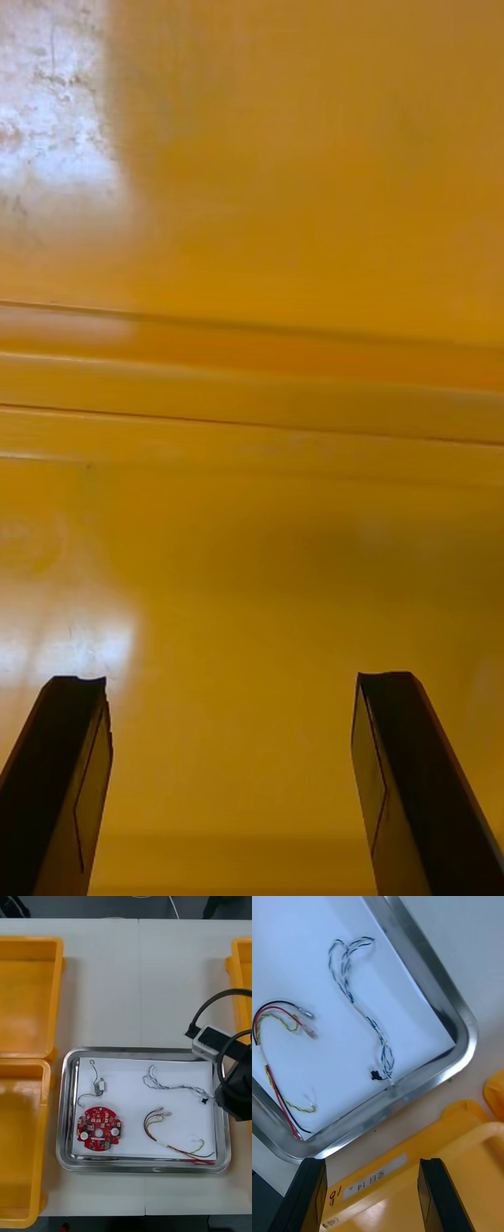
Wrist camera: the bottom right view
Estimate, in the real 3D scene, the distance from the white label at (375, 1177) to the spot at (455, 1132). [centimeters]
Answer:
Straight line: 9.9 centimeters.
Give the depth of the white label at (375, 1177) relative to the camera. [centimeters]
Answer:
22.7 centimeters or so.
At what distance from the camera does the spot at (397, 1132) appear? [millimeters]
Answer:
Looks like 260 millimeters.
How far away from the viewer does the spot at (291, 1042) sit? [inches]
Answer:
It's 9.0 inches away.
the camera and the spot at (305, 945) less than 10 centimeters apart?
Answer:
no
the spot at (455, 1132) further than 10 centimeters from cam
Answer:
yes
